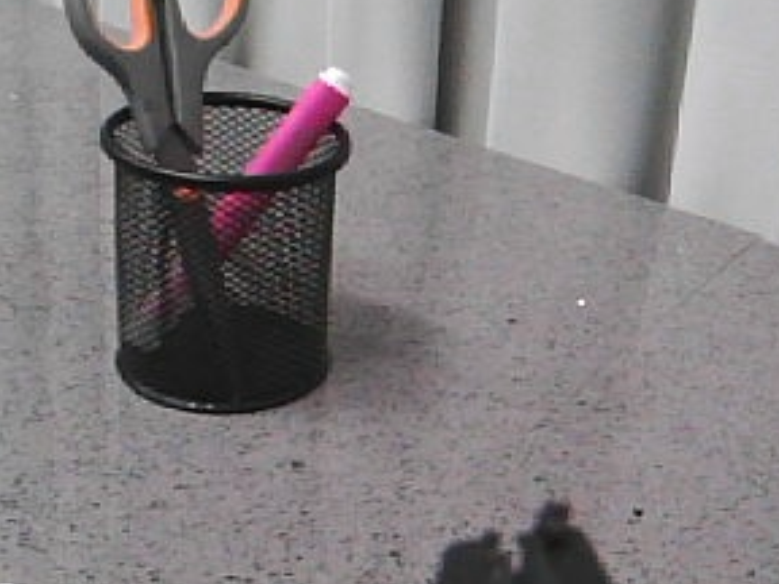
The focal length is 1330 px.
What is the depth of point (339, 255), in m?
0.597
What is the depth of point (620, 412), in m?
0.507
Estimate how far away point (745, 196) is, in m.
0.674
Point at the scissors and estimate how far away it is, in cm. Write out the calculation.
Position in the image: (160, 60)
Edges: (64, 0), (216, 47)
Apparent size = √((216 − 64)² + (47 − 0)²) = 159 px
Real size ≈ 5.6 cm
Depth = focal length × real size ÷ apparent size = 1330 × 5.6 ÷ 159 = 46.8 cm
